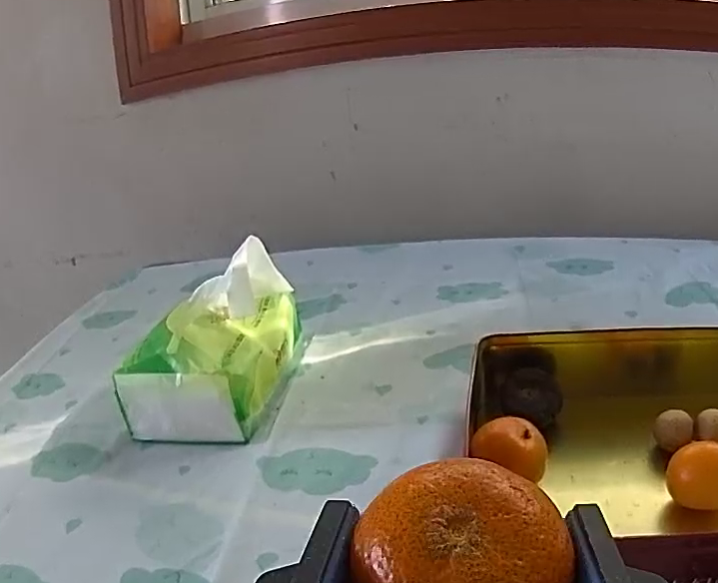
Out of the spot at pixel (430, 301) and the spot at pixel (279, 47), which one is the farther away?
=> spot at pixel (279, 47)
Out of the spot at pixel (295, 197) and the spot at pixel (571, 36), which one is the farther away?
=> spot at pixel (295, 197)
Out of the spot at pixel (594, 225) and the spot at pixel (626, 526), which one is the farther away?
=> spot at pixel (594, 225)
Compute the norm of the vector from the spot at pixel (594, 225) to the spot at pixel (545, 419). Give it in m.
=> 0.485
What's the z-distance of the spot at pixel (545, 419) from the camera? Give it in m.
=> 0.343
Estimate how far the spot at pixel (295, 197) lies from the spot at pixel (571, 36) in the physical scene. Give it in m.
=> 0.430
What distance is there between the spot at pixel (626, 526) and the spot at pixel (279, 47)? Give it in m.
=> 0.728
